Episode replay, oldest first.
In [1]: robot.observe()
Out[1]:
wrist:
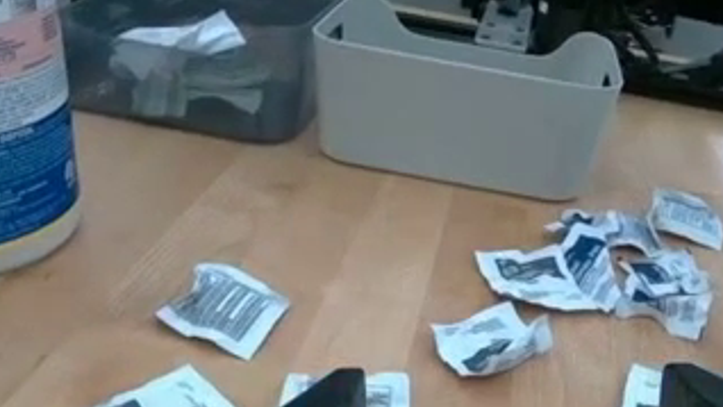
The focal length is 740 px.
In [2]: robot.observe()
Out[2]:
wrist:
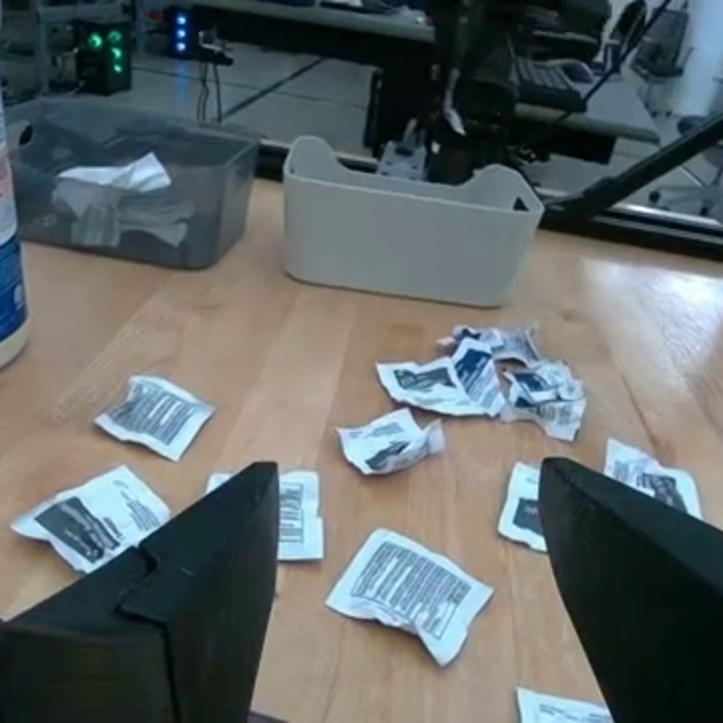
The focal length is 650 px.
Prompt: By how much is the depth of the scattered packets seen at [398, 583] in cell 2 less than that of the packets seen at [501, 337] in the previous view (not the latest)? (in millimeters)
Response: 80 mm

